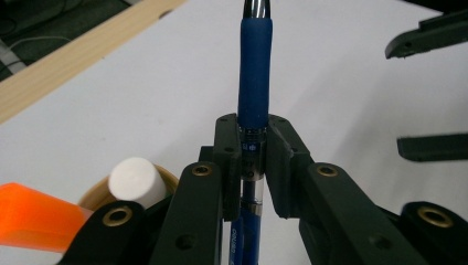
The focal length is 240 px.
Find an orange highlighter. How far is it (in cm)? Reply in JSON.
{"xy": [43, 221], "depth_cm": 10.9}
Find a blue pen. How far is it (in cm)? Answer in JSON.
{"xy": [255, 24], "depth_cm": 8.7}
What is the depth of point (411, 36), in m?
0.138
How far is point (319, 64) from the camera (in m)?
0.326
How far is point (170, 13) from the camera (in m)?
0.385
